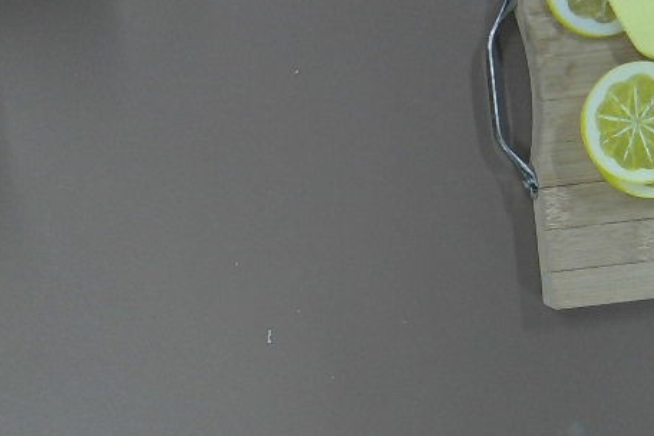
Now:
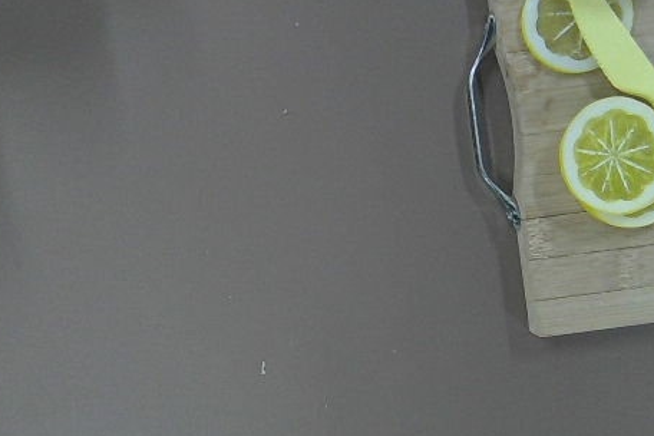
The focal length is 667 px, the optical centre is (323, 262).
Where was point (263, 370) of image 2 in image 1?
[269, 340]
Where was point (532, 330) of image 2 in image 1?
[547, 302]
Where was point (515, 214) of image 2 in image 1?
[532, 182]
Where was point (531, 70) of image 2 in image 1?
[553, 33]
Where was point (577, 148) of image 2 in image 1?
[599, 114]
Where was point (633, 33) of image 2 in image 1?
out of view
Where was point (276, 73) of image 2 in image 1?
[287, 32]
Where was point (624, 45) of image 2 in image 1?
[650, 8]
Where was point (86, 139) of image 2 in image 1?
[90, 98]
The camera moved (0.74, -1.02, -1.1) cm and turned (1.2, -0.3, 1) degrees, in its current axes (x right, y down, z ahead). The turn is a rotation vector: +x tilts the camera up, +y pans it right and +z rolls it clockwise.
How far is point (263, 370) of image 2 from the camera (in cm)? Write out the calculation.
Match in image 1: (269, 340)
Lens distortion: small
Without the rotation = (269, 340) rotated by (-1.2, 0.3, -1) degrees = (274, 355)
Disparity in y = 355 - 370 = -15 px
Pixels from centre = 355 - 262 = 93 px
Depth = (focal length · move down - pixels from centre · move ahead) / disparity = (667 · (-1.02) - 93 · (-1.1)) / (-15) = (-680.34 - (-102.3)) / (-15) = -578.04 / (-15) = 38.5 cm
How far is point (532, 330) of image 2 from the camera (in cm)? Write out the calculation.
Match in image 1: (547, 302)
Lens distortion: small
Without the rotation = (547, 302) rotated by (-1.2, 0.3, -1) degrees = (552, 312)
Disparity in x = 552 - 532 = 20 px
Pixels from centre = 552 - 323 = 229 px
Depth = (focal length · move right - pixels from centre · move ahead) / disparity = (667 · 0.74 - 229 · (-1.1)) / 20 = (493.58 - (-251.9)) / 20 = 745.48 / 20 = 37.3 cm
